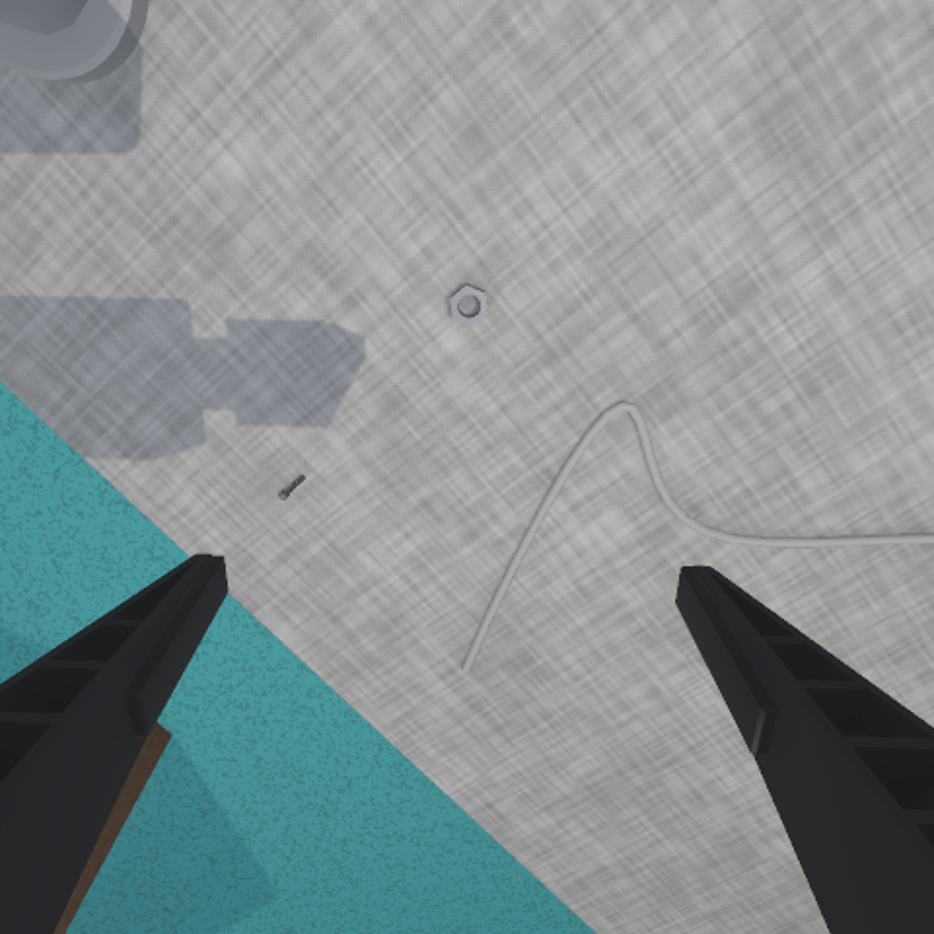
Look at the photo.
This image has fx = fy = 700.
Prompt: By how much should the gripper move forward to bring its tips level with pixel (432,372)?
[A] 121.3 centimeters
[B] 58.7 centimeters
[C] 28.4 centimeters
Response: C

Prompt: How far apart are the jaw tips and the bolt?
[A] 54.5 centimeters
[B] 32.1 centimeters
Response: B

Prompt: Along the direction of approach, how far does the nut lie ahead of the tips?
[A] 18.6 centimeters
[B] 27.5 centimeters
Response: B

